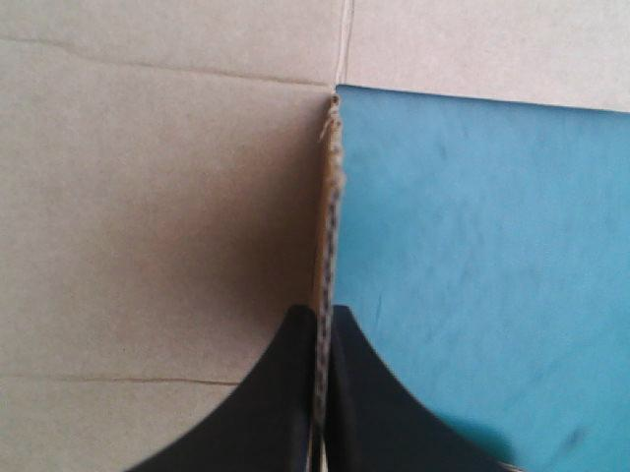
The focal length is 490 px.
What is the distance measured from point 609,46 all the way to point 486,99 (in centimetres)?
4.2

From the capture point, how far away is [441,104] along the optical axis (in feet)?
0.51

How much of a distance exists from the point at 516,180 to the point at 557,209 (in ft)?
0.06

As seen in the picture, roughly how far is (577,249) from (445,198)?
0.05 metres

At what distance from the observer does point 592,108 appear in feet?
0.53

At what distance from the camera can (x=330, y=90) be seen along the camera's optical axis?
14.8cm

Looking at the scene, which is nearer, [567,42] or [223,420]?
[223,420]

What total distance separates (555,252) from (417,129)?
0.220ft

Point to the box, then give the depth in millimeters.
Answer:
(149, 197), 149 millimeters

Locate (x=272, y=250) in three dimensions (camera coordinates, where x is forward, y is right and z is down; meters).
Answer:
(0.157, -0.013, 0.012)

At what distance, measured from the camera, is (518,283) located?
17.3cm

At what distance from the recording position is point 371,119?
155 millimetres

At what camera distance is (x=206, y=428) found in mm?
69

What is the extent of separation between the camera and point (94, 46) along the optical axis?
138mm

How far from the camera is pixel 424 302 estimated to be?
6.72 inches

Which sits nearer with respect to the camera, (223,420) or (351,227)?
(223,420)

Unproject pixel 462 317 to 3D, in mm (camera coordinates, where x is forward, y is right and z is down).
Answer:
(173, 53, 37)

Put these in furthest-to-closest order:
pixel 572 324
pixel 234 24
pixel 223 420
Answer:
pixel 572 324
pixel 234 24
pixel 223 420
